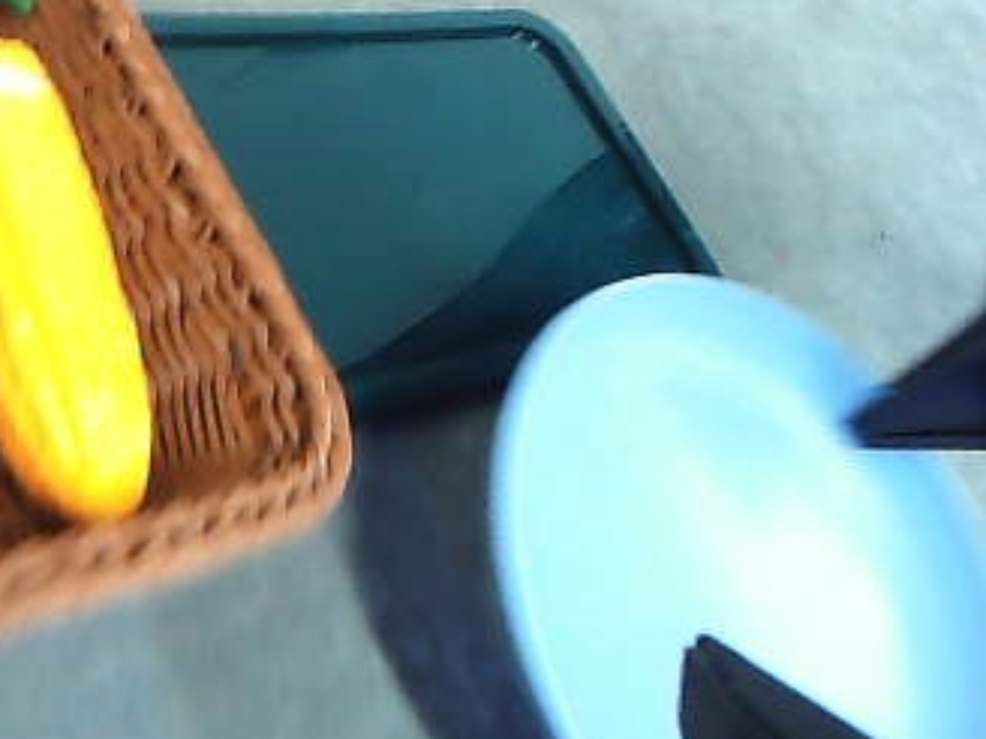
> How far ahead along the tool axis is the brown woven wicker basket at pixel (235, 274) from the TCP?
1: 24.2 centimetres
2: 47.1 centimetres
1: 24.2 centimetres
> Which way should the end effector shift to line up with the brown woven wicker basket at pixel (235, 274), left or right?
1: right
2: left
2: left
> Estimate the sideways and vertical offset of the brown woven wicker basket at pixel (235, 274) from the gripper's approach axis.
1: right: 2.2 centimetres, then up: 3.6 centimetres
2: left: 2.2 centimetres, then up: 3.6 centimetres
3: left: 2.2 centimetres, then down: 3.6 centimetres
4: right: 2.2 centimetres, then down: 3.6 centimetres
3: left: 2.2 centimetres, then down: 3.6 centimetres
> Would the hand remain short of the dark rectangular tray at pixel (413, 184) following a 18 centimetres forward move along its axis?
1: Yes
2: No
1: Yes
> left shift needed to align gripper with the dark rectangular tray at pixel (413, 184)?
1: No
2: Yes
1: No
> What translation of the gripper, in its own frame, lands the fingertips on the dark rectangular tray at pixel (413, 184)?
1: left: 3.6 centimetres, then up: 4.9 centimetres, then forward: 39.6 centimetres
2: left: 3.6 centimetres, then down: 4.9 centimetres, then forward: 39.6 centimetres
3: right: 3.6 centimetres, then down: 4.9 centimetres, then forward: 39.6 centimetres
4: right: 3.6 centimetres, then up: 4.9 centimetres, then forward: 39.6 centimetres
3: right: 3.6 centimetres, then down: 4.9 centimetres, then forward: 39.6 centimetres
